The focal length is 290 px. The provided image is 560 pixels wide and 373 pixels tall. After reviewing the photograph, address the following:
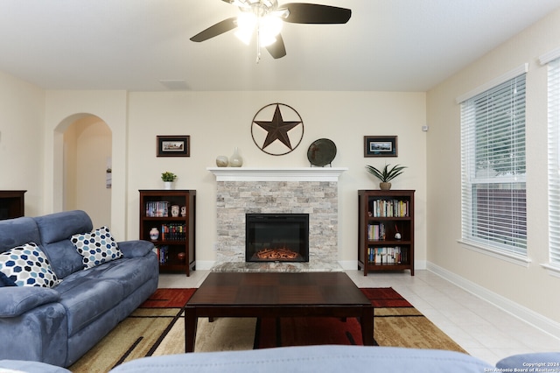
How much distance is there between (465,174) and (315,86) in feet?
7.51

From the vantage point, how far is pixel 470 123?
353 centimetres

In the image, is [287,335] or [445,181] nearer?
[287,335]

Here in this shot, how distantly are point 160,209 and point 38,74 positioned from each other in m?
2.31

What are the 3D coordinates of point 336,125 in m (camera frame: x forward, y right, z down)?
(4.49, 0.87, -0.93)

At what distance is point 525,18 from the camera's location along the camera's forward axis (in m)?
2.55

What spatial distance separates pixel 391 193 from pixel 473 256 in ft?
4.05

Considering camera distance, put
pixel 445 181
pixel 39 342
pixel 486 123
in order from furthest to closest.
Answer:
pixel 445 181
pixel 486 123
pixel 39 342

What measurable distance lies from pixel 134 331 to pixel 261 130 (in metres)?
3.03

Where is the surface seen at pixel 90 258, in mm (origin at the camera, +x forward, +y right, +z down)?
(2873, -1861, 709)

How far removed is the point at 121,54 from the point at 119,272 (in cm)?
232

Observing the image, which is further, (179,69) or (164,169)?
(164,169)

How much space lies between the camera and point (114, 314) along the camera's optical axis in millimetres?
2344

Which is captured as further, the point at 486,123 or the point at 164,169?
the point at 164,169

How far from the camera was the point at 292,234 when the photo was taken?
436 cm

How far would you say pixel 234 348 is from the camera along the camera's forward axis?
85.5 inches

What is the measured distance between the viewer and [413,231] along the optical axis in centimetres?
416

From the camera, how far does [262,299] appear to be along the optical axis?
206 cm

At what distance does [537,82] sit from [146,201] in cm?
476

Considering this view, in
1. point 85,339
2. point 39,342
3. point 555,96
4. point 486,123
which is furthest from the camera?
point 486,123

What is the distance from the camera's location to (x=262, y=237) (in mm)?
4355

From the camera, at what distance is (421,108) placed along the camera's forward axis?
4.50 meters

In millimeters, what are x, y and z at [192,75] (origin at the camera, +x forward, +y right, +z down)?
(3850, -1146, -1457)
